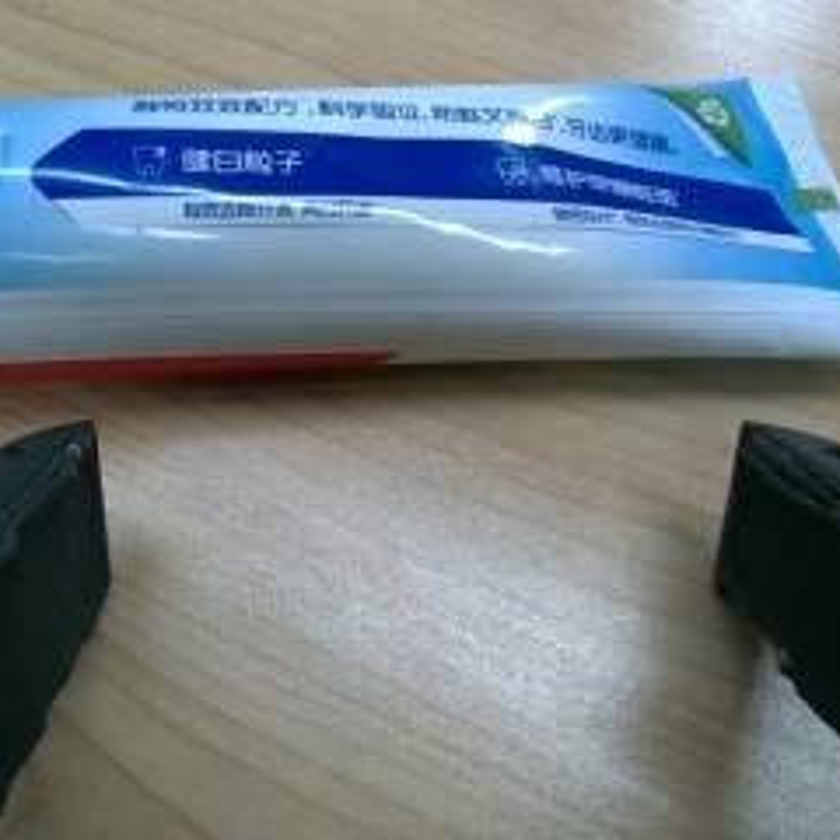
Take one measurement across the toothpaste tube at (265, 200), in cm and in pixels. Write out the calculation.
Physical size ≈ 3.8 cm
Opposite edges: (262, 92), (271, 365)
Apparent size = sqrt((271 - 262)^2 + (365 - 92)^2) = 273 px
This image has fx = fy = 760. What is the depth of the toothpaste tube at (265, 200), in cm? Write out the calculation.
Distance from the camera = focal length * physical size / apparent size = 760 * 3.8 / 273 = 10.6 cm
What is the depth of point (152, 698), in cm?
9.7
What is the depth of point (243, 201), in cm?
9.8
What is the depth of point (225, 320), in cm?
10.1
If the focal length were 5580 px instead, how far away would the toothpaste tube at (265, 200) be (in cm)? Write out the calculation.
Distance from the camera = focal length * physical size / apparent size = 5580 * 3.8 / 273 = 77.7 cm
